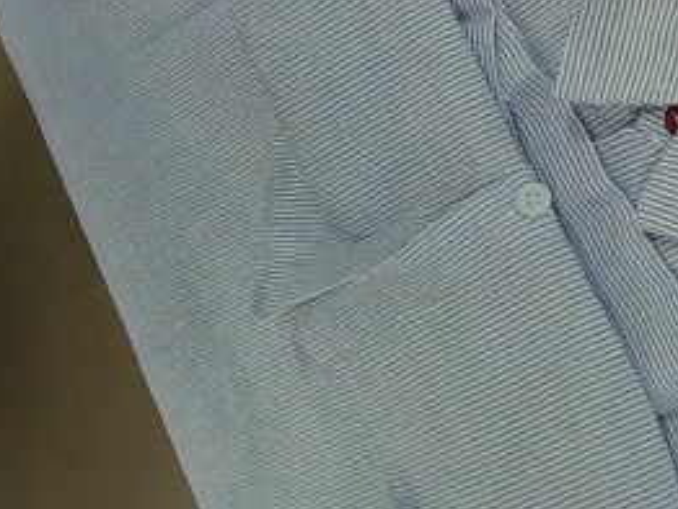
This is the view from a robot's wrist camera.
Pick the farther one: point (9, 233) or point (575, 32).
Point (9, 233)
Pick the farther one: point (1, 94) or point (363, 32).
Point (1, 94)
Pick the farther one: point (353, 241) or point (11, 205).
Point (11, 205)
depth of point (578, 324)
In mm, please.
~396 millimetres
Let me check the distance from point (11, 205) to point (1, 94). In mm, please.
~56 millimetres
